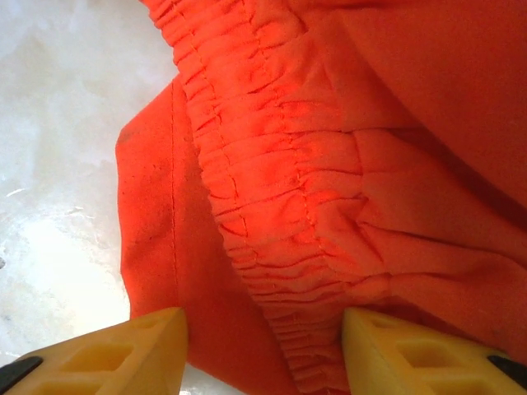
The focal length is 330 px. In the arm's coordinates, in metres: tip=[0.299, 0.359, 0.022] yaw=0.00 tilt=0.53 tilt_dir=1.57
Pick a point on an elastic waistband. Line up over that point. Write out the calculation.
Elastic waistband: pixel (280, 206)
Where the gripper would land: (265, 323)
Error right in the picture ≈ 0.004 m
Error up in the picture ≈ 0.033 m
Picture right, in the arm's axes = (cos(yaw), sin(yaw)) = (cos(0.00), sin(0.00)) = (1.000, 0.000)
Picture up, in the arm's axes = (-sin(yaw), cos(yaw)) = (0.000, 1.000)
Move = error right × picture right + error up × picture up = 0.004 × (1.000, 0.000) + 0.033 × (0.000, 1.000) = (0.004, 0.033) m
Goal = tip + move = (0.299, 0.359) + (0.004, 0.033) = (0.303, 0.392) m
Length of the move = √(0.004² + 0.033²) = 0.033 m
Already lined up (within 0.02 m)? 0.033 ≥ 0.02, so no
